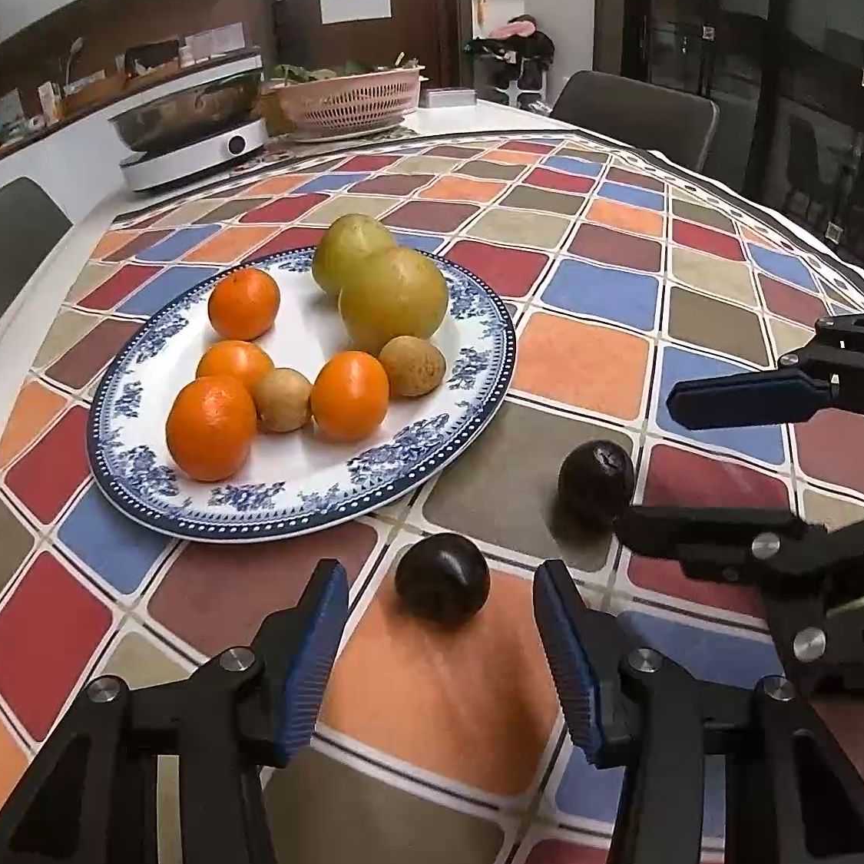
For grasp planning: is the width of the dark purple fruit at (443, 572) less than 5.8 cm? yes
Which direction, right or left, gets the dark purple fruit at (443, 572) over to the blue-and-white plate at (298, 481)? left
